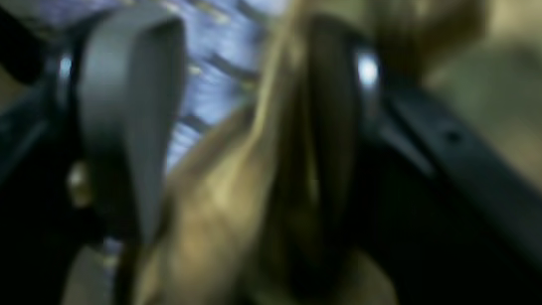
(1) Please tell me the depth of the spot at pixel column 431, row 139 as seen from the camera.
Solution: Approx. 82 mm
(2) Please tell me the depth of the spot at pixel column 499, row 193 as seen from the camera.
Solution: Approx. 72 mm
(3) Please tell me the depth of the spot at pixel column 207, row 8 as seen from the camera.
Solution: Approx. 240 mm
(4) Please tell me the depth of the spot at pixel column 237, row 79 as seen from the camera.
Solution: Approx. 224 mm
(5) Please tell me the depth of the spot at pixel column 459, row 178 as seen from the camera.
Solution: Approx. 75 mm
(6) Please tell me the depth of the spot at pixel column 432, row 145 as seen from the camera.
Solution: Approx. 81 mm
